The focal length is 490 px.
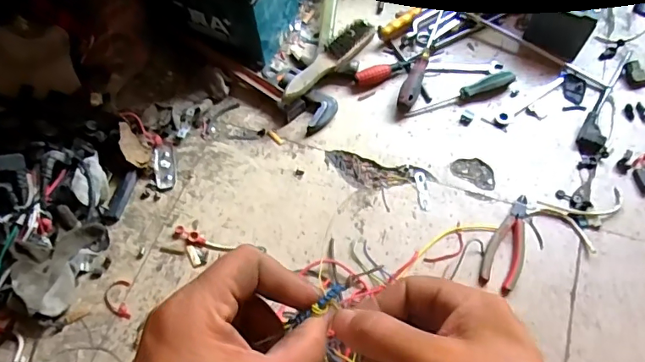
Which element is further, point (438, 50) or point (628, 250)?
point (438, 50)

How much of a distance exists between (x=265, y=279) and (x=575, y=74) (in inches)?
31.35

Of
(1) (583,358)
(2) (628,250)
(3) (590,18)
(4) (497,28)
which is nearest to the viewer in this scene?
(1) (583,358)

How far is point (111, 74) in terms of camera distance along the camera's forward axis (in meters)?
0.824

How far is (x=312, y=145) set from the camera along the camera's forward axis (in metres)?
0.802

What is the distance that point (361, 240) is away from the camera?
0.726m

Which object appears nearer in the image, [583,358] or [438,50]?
[583,358]

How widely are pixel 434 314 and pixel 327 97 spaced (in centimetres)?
62.2

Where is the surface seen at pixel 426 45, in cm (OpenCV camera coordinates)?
(18.6, -24.3, 87.8)

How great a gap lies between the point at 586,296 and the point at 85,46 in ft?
2.809

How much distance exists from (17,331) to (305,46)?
0.643 m

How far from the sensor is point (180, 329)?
206 mm

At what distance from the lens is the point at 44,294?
26.10 inches

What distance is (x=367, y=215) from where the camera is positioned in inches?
29.25

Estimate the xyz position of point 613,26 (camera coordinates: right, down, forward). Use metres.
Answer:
(0.527, -0.280, 0.888)

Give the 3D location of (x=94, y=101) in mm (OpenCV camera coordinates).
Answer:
(-361, -125, 775)

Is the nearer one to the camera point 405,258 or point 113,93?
point 405,258

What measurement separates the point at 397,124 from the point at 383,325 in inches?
24.55

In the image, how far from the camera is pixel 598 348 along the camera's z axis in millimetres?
643

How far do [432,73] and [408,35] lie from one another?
0.275 feet

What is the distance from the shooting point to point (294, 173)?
0.781 metres

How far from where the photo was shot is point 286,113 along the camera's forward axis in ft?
2.664

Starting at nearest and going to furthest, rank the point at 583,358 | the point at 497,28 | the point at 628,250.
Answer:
the point at 583,358 → the point at 628,250 → the point at 497,28
